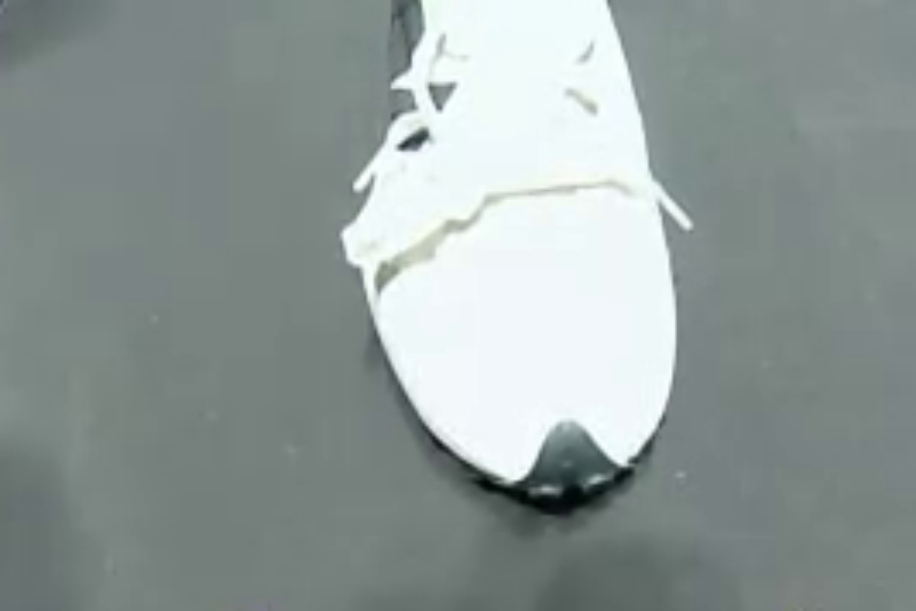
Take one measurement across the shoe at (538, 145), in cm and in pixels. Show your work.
True span ≈ 9.8 cm
Opposite edges: (361, 206), (641, 111)
Span in pixels = √((641 - 361)² + (206 - 111)²) = 296 px
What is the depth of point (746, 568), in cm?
23.3
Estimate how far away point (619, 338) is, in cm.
20.8
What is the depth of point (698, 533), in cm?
23.8
